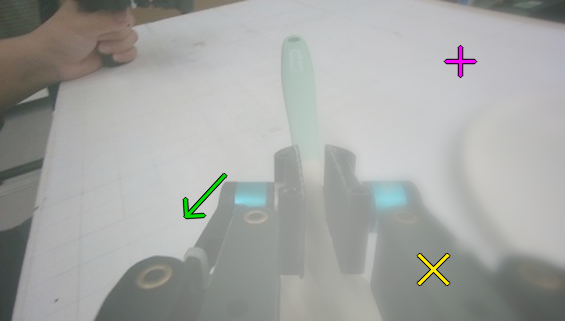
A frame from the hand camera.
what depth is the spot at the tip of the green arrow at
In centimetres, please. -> 16.5 cm
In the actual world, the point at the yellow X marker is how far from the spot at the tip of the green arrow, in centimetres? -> 14.0 cm
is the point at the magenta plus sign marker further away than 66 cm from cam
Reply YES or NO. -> NO
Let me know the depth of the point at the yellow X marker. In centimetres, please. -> 5.2 cm
